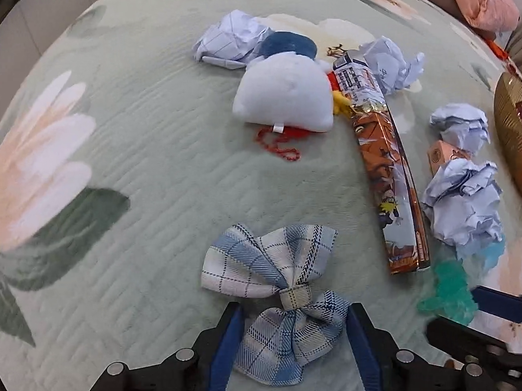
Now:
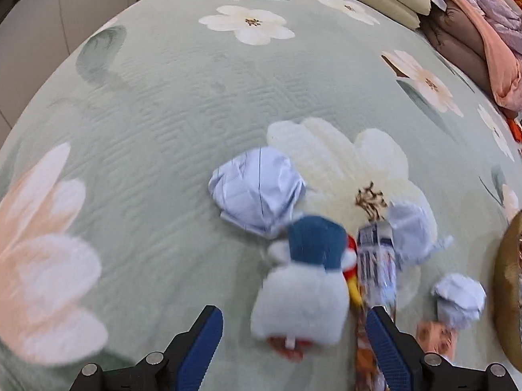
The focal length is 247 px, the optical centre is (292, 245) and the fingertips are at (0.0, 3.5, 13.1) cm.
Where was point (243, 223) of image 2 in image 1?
[222, 59]
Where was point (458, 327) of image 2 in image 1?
[470, 149]
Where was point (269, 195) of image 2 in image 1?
[241, 34]
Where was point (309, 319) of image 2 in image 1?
[291, 86]
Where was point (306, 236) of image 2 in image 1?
[274, 38]
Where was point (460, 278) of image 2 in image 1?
[454, 104]
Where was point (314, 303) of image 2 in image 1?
[292, 72]
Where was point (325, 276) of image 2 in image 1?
[298, 56]
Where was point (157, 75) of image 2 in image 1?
[139, 15]
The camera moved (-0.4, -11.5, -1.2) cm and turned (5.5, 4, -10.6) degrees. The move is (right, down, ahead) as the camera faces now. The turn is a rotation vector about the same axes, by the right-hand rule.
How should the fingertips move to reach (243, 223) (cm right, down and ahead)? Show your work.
In image 1: (222, 59)
Lens distortion: too large to triangulate
Depth by eye ≈ 15.7 cm
Right of the camera = (x - centre x) * depth / focal length = (243 - 292) * 15.7 / 247 = -3.1 cm
Down from the camera = (y - centre y) * depth / focal length = (223 - 245) * 15.7 / 247 = -1.4 cm
Offset = (right, down, depth) - fingertips = (-3.1, -1.4, 15.7) - (0.0, 3.5, 13.1) = (-3.1, -4.9, 2.6) cm
Between the fingers? no
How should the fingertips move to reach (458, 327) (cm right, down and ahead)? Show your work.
In image 1: (470, 149)
Lens distortion: too large to triangulate
Depth by eye ≈ 18.3 cm
Right of the camera ≈ 15.7 cm
Down from the camera ≈ 7.7 cm
Offset = (right, down, depth) - fingertips = (15.7, 7.7, 18.3) - (0.0, 3.5, 13.1) = (15.7, 4.2, 5.2) cm
Between the fingers? no
